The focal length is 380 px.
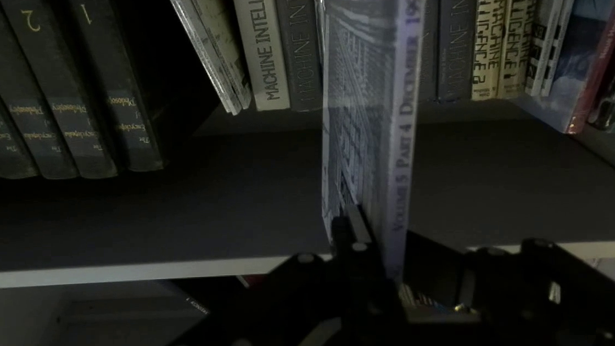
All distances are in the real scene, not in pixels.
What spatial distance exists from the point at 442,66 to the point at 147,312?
770 millimetres

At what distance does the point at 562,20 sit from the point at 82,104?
1.579 ft

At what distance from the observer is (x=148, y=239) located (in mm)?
421

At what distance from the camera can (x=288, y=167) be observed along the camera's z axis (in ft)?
1.777

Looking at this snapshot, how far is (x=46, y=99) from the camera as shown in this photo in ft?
1.190

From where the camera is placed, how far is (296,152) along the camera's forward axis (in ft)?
1.891

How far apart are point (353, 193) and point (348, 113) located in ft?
0.114

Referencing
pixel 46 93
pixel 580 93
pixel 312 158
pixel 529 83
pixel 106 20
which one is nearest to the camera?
pixel 106 20

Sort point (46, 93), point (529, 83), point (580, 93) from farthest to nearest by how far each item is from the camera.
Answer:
point (529, 83) > point (580, 93) > point (46, 93)

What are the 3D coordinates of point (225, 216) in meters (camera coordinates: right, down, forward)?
(-0.098, 0.052, 0.450)

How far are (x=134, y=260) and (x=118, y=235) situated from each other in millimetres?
55

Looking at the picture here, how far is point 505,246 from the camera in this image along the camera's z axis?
0.381 m

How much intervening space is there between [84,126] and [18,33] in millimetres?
92

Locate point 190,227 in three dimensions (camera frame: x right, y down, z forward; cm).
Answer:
(-13.6, 6.3, 43.5)

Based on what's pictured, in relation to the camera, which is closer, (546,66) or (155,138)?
(155,138)

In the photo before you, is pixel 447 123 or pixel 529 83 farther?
pixel 447 123

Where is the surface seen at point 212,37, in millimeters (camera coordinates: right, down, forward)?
(-94, -133, 370)

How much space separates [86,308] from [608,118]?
0.976 metres

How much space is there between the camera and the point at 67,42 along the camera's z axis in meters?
0.331

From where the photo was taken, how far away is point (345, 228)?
141 mm

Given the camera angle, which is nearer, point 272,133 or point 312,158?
point 312,158

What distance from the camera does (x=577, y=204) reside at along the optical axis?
0.435 meters

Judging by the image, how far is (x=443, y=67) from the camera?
42.5 centimetres
